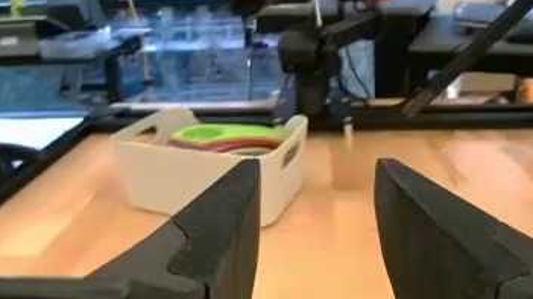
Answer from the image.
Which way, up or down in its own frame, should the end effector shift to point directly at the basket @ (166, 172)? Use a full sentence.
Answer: In the gripper's own frame, the vertical direction toward the basket @ (166, 172) is down.
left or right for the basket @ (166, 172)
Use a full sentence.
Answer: Relative to the gripper, the basket is on the left.
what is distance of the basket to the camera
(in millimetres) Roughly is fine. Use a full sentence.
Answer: Looking through the camera, the basket is about 507 millimetres away.
